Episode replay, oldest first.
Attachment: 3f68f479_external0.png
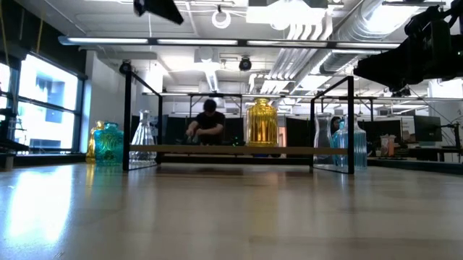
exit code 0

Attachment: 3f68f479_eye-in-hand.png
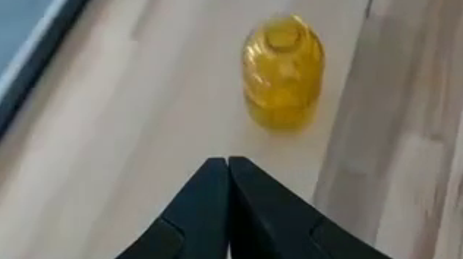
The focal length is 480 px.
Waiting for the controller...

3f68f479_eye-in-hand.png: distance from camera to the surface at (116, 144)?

About 40.9 cm

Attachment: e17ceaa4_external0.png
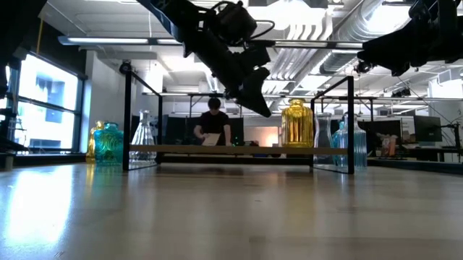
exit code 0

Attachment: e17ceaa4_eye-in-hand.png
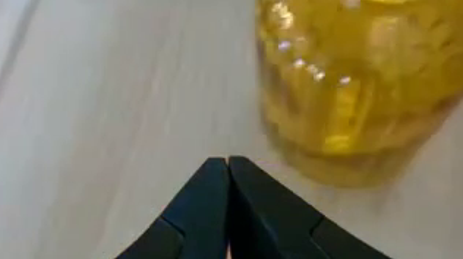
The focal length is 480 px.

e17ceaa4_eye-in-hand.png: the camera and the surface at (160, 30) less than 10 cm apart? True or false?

False

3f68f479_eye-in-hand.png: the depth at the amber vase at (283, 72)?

About 34.1 cm

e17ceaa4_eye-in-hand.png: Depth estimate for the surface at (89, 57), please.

About 21.0 cm

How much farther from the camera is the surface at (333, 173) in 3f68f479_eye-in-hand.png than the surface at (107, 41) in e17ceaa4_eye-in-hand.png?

21.8 cm

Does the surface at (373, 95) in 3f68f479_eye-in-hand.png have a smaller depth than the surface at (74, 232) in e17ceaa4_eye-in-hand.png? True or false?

False

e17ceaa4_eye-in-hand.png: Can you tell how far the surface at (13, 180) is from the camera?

About 19.1 cm

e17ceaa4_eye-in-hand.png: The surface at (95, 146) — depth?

About 19.3 cm

